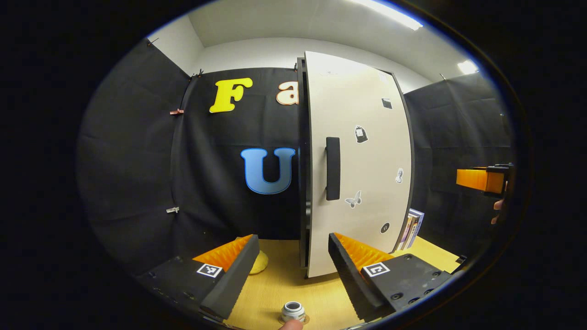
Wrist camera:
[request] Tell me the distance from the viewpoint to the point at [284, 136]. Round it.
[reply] 86 cm
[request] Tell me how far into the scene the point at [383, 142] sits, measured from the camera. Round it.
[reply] 32 cm
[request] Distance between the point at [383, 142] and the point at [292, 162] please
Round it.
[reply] 58 cm
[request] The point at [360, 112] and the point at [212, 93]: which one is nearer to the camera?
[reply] the point at [360, 112]
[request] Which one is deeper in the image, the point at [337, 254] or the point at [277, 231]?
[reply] the point at [277, 231]
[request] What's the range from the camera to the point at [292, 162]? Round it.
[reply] 85 cm
